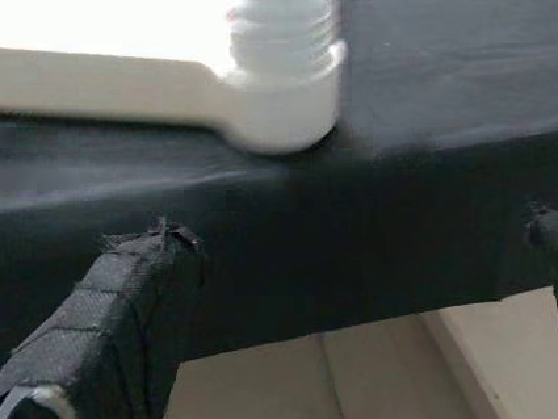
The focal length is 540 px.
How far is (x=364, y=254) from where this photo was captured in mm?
238

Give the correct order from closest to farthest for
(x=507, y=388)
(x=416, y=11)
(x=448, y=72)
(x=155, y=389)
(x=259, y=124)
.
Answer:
(x=155, y=389), (x=259, y=124), (x=448, y=72), (x=416, y=11), (x=507, y=388)

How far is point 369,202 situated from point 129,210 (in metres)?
0.096

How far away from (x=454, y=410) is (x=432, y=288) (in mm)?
677

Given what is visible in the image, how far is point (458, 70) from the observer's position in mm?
266

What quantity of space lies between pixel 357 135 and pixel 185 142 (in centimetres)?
7.2

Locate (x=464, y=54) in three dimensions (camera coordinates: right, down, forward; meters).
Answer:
(0.103, -0.086, 0.282)

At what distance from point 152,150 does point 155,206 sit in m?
0.028

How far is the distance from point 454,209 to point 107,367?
19.3 cm

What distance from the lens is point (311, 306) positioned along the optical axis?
0.819ft

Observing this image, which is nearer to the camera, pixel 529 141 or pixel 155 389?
pixel 155 389

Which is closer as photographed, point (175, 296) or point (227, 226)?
point (175, 296)

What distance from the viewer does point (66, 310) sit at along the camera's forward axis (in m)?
0.074

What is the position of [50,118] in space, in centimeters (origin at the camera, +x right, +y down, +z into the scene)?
(-10.0, -4.0, 24.2)

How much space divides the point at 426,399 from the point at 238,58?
31.08 inches

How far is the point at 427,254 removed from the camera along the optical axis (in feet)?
0.802

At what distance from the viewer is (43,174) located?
214 millimetres

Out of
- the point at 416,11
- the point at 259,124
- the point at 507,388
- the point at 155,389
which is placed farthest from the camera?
the point at 507,388

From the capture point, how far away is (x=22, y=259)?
8.32 inches

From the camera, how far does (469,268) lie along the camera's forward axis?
0.254m

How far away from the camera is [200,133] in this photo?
9.03 inches

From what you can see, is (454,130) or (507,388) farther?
(507,388)

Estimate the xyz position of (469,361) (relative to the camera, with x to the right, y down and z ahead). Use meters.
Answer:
(0.296, 0.238, 0.803)
